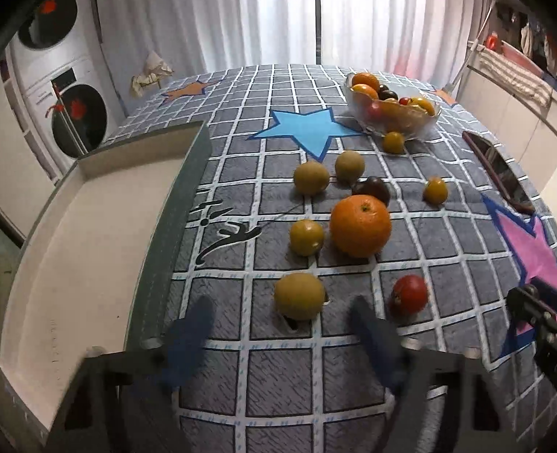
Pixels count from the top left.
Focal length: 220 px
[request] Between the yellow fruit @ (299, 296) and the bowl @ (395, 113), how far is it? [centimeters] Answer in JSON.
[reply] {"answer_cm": 20.9}
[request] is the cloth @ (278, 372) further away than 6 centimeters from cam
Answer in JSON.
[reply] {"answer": true}
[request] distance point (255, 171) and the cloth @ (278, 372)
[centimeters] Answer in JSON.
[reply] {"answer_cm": 15.7}
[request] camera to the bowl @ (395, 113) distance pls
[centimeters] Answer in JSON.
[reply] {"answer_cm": 19.2}
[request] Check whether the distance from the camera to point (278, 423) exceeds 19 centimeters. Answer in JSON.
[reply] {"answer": false}
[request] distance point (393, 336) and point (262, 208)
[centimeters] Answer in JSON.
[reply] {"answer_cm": 12.3}
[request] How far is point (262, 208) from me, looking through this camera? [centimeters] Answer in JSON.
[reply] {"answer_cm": 16.5}
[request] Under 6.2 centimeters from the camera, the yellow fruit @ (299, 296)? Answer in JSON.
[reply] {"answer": false}
